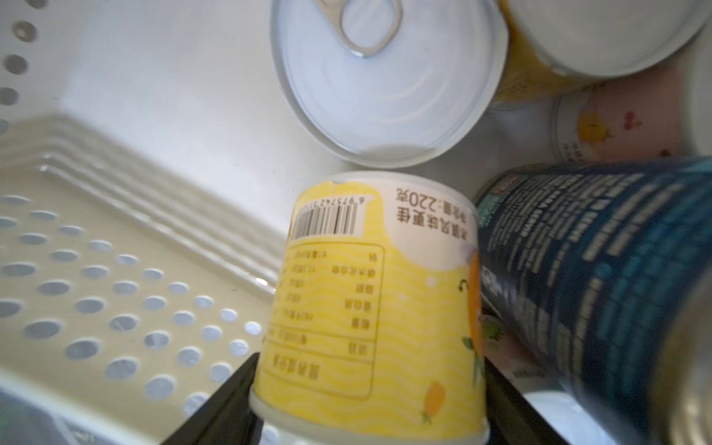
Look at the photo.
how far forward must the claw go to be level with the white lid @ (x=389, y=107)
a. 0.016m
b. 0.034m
b

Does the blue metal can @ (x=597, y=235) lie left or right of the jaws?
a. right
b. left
a

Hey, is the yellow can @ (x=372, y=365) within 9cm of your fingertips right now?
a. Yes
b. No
a

